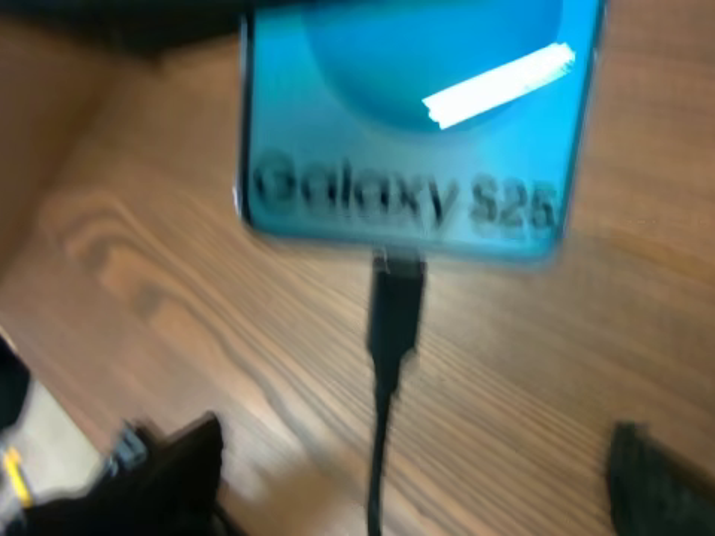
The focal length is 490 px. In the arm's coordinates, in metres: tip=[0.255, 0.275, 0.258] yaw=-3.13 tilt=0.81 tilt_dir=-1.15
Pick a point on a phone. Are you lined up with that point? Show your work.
Phone: pixel (417, 96)
Where the gripper would land, going straight down: (566, 424)
Offset right in the image ≈ 0.009 m, after correcting for the viewing angle (in raw pixels, the point is left of the landing spot)
Offset up in the image ≈ 0.064 m
Image right, in the arm's axes = (cos(yaw), sin(yaw)) = (cos(-3.13), sin(-3.13)) = (-1.000, -0.012)
Image up, in the arm's axes = (-sin(yaw), cos(yaw)) = (0.012, -1.000)
Move = offset right · image right + offset up · image up = 0.009 · (-1.000, -0.012) + 0.064 · (0.012, -1.000) = (-0.008, -0.064) m
Goal = tip + move = (0.255, 0.275) + (-0.008, -0.064) = (0.247, 0.211) m
Length of the move = √((-0.008)² + (-0.064)²) = 0.064 m
Lined up (within 0.02 m)? 0.064 ≥ 0.02, so no
